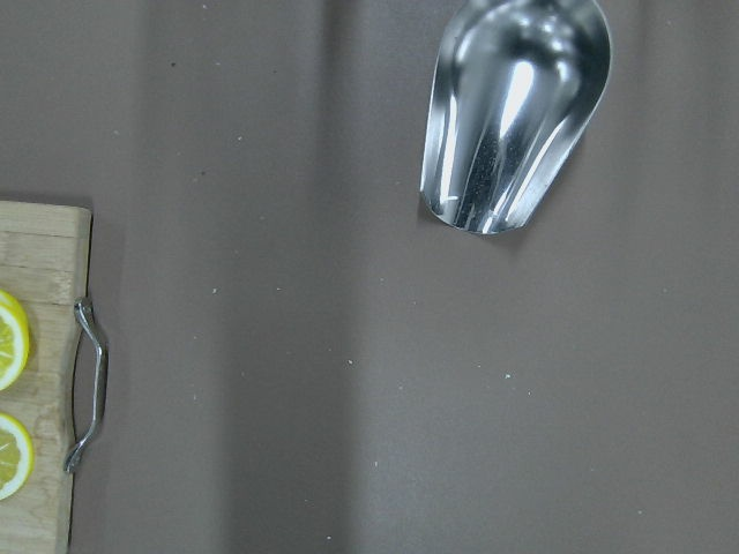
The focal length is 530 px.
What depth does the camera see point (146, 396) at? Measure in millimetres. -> About 364 mm from the camera.
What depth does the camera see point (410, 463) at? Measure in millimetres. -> About 352 mm from the camera.
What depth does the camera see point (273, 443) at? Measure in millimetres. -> About 358 mm from the camera.
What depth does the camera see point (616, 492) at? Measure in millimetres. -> About 343 mm from the camera.
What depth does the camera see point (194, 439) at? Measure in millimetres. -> About 362 mm from the camera.
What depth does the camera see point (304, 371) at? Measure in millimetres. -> About 356 mm from the camera.
